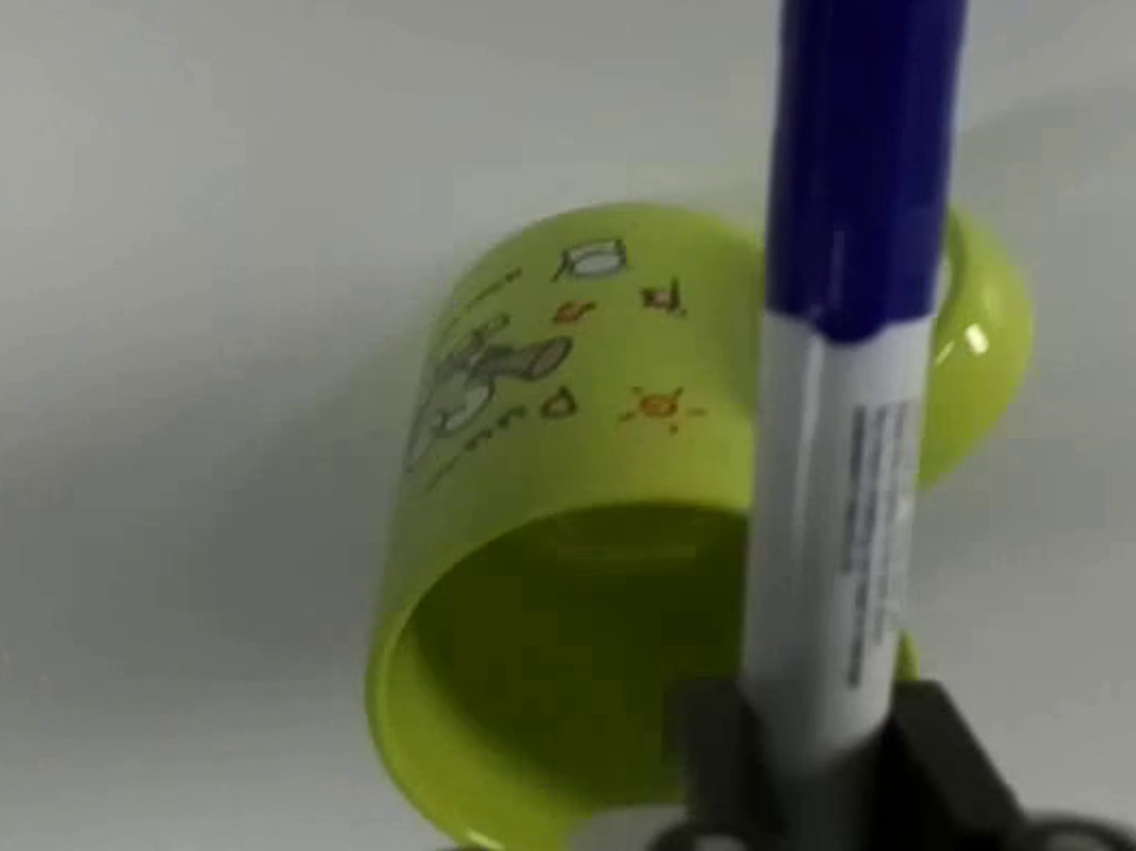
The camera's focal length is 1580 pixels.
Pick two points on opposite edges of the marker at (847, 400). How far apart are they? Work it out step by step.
Real size ≈ 1.4 cm
Endpoints: (759, 391), (920, 408)
Apparent size = sqrt((920 - 759)^2 + (408 - 391)^2) = 162 px
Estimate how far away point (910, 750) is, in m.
0.151
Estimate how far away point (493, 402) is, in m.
0.251
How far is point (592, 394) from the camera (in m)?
0.240
